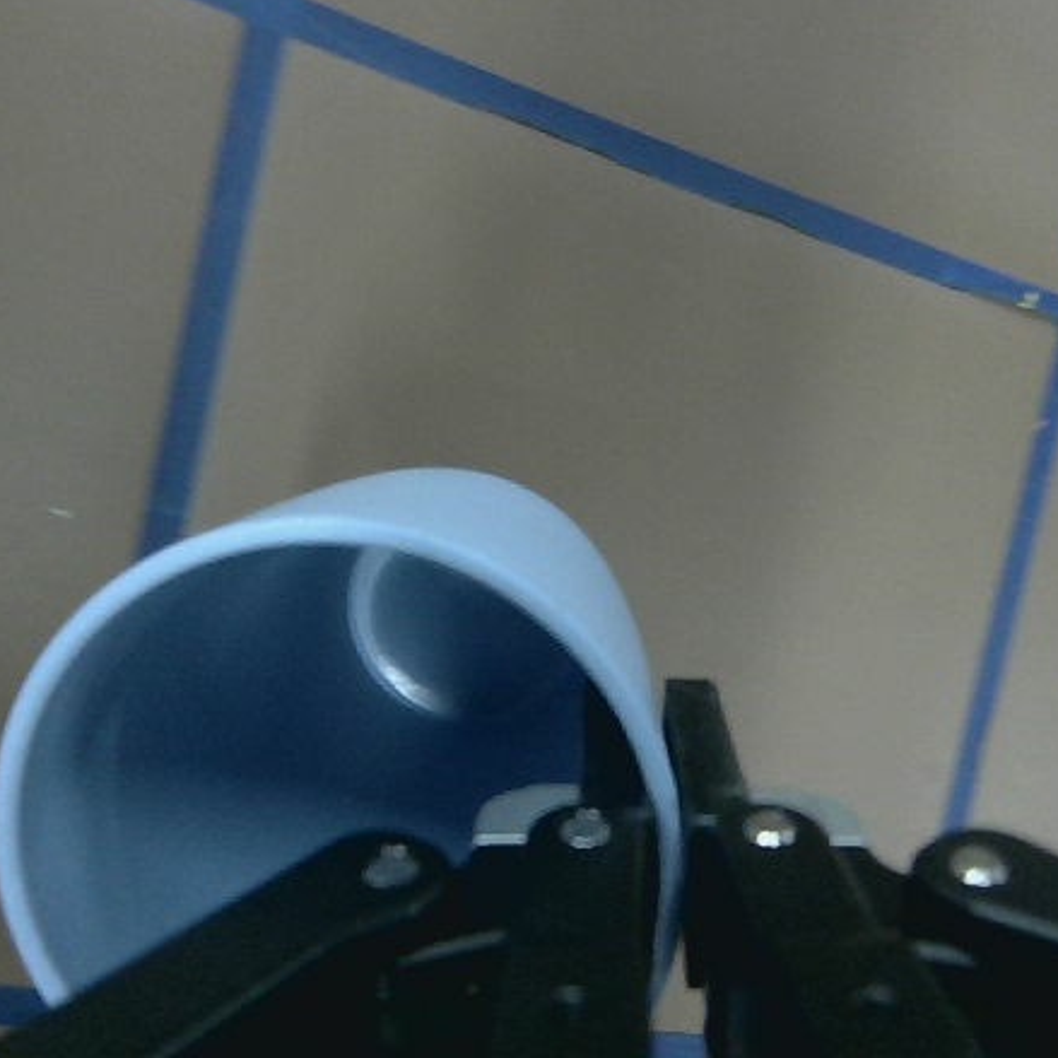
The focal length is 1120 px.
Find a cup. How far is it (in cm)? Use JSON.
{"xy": [369, 654], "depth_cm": 22.8}
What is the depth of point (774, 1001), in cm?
9.0
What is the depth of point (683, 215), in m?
0.30
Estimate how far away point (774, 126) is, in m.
0.30
